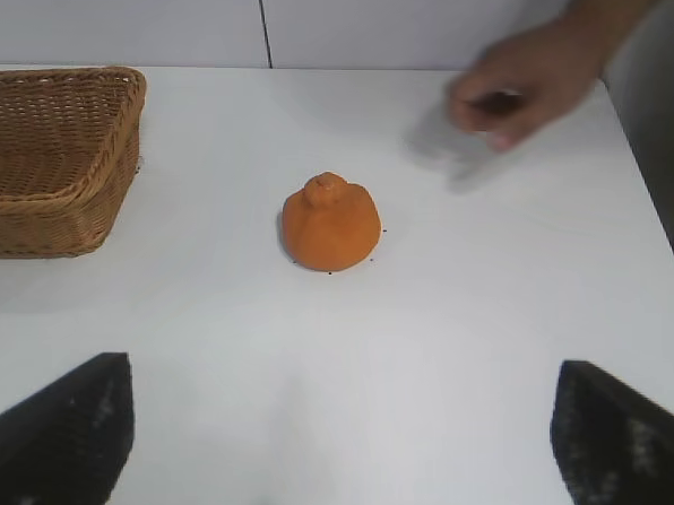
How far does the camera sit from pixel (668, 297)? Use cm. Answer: 45.0 centimetres.
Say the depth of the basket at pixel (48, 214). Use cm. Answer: 43.6 centimetres.
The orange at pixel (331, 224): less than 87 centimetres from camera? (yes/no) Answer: Yes.
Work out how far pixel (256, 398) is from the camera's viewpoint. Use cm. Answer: 39.0 centimetres.
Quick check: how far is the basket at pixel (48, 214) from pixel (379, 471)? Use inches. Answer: 11.8 inches.
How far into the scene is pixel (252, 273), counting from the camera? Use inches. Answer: 18.5 inches.
